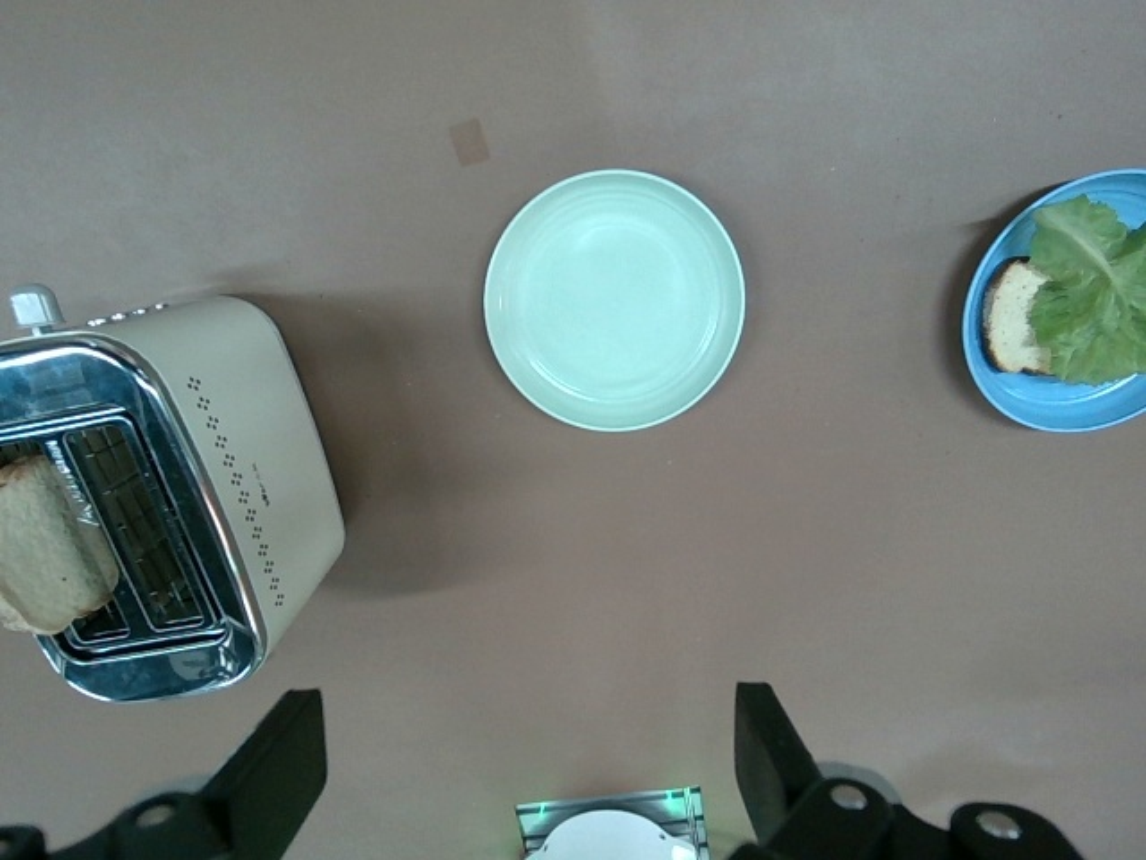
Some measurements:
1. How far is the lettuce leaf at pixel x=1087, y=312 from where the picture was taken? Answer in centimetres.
50.8 centimetres
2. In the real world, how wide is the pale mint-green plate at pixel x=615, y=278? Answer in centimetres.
19.9 centimetres
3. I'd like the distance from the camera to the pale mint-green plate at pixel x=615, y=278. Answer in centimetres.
53.9 centimetres
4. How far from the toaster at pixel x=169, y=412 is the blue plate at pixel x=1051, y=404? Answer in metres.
0.645 metres
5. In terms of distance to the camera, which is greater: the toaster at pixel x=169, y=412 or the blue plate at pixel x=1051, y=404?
the blue plate
